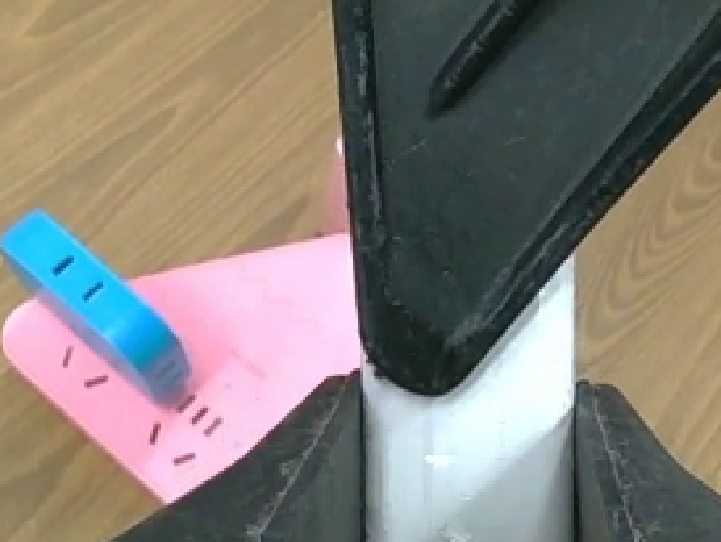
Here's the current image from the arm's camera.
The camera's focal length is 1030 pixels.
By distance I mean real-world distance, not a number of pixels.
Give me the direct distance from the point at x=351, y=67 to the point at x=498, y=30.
1.7 cm
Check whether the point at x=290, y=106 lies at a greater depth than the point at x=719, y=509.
yes
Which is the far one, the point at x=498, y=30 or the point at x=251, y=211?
the point at x=251, y=211
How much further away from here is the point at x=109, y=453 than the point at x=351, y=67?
26.9 cm
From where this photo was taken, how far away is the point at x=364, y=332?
12.9 cm
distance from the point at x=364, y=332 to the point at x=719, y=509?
5.2 cm
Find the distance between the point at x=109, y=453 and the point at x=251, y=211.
11.8 cm
